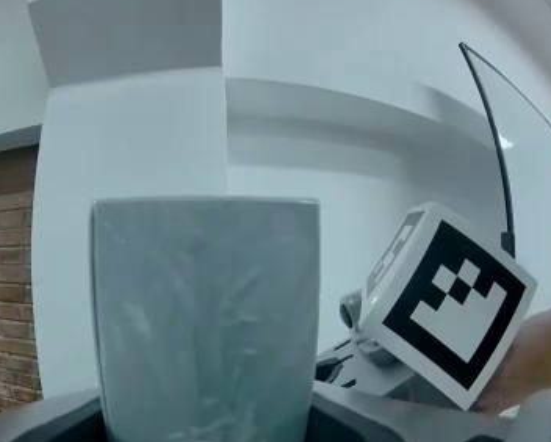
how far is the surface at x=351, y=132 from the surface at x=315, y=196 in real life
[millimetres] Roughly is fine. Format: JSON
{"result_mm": 273}
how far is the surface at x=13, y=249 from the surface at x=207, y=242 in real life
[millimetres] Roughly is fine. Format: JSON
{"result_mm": 830}
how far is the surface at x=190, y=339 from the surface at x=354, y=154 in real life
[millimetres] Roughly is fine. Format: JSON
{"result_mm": 826}
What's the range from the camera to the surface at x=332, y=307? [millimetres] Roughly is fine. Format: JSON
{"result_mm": 684}
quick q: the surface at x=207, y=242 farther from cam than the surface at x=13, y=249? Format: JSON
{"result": false}
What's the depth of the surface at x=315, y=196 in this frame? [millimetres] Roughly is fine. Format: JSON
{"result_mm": 725}
